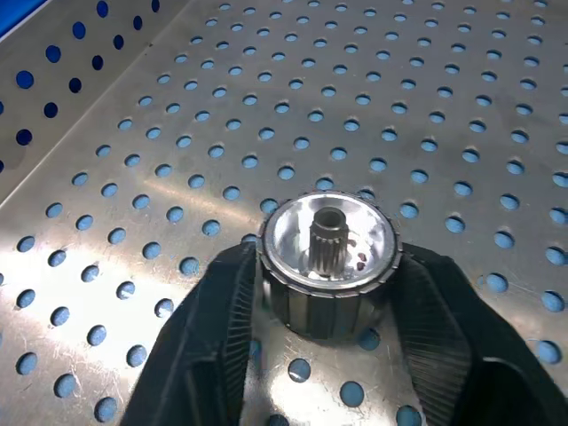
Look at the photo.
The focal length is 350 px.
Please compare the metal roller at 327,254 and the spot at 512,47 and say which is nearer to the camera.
The metal roller at 327,254.
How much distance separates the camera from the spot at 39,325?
About 11.3 cm.
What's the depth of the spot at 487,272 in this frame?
About 11.1 cm.
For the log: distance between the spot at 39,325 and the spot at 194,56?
About 14.0 cm.
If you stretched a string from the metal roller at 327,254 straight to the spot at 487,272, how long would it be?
About 5.8 cm.
